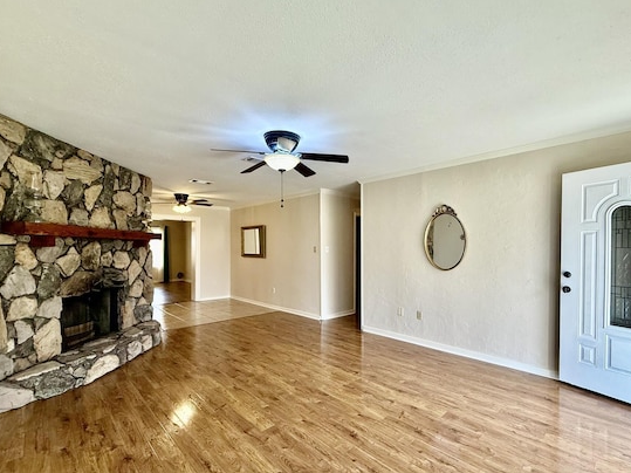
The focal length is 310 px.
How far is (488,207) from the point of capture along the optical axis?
136 inches

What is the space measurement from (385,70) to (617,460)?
2.76 metres

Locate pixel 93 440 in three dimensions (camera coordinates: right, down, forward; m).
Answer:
(-1.47, 1.36, 2.08)

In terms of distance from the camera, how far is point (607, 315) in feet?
8.38

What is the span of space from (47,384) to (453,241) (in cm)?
427

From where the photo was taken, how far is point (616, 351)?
8.13ft

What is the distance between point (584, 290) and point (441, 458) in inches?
80.9

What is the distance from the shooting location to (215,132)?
114 inches

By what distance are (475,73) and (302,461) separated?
258 centimetres

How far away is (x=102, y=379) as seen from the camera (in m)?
3.05

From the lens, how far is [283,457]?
6.19 ft

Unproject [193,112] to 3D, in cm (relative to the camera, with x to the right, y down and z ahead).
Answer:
(-92, -93, 247)

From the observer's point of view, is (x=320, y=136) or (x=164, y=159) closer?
(x=320, y=136)

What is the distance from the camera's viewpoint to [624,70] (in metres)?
1.83

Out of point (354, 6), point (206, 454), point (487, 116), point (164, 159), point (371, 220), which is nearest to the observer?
point (354, 6)

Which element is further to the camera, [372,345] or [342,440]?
[372,345]

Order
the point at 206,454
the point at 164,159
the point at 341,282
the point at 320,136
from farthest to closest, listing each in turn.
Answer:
the point at 341,282
the point at 164,159
the point at 320,136
the point at 206,454

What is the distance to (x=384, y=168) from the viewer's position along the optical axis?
4.12m

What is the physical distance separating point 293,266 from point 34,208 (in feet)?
13.0

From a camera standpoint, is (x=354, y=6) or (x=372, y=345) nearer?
(x=354, y=6)

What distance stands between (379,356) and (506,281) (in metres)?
1.66

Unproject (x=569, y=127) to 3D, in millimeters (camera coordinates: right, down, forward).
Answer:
(2244, -958, 2694)

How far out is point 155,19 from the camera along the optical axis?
1.51 meters
